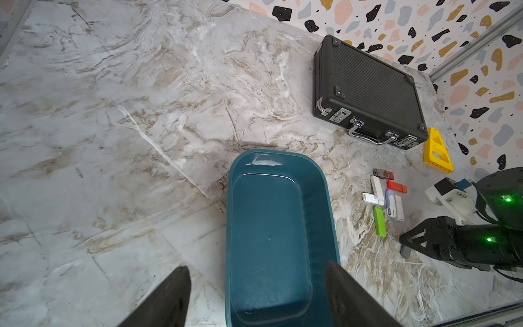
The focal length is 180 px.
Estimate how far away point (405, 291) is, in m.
0.359
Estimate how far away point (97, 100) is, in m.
0.290
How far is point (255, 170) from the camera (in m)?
0.327
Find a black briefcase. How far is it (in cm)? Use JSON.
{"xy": [365, 96], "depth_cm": 41.8}
